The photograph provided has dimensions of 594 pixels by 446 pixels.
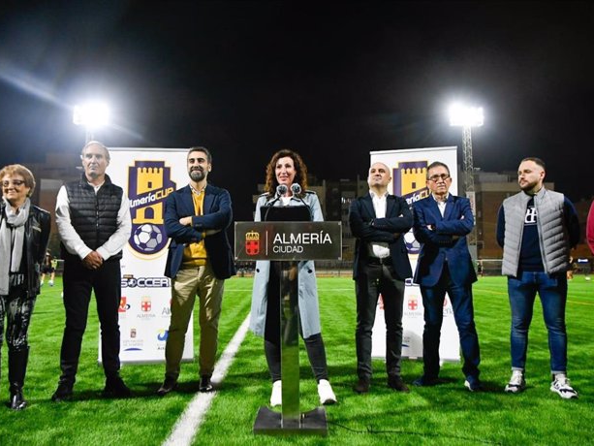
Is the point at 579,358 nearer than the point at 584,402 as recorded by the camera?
No

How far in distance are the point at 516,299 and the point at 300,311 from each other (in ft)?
7.20

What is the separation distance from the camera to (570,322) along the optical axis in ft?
34.2

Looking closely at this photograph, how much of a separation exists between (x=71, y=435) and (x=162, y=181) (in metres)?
3.43

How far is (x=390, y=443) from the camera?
3082 millimetres

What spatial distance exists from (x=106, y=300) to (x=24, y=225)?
38.0 inches

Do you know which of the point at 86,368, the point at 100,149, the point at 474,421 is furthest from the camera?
the point at 86,368

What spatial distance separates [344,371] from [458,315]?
1.57 metres

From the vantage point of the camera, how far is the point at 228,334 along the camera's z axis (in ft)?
27.7

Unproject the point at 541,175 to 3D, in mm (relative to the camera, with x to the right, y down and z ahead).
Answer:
(2447, -471, 4606)

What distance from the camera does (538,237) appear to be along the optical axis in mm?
4465

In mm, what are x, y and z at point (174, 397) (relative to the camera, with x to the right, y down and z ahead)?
(-1141, 1624, 4255)

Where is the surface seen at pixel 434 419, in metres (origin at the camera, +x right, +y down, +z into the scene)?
(1.08, 1.55, 3.61)

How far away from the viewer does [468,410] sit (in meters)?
3.85

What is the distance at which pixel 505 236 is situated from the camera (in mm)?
4803

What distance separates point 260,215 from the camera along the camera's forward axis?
3987 millimetres

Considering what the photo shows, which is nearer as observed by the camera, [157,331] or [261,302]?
[261,302]

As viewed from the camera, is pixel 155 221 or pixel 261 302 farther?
pixel 155 221

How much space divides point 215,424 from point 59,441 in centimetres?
108

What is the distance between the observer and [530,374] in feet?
17.2

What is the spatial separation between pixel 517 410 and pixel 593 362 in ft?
9.78

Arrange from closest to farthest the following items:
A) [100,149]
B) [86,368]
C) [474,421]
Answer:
[474,421]
[100,149]
[86,368]

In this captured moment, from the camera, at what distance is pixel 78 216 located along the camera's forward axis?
4.29 metres
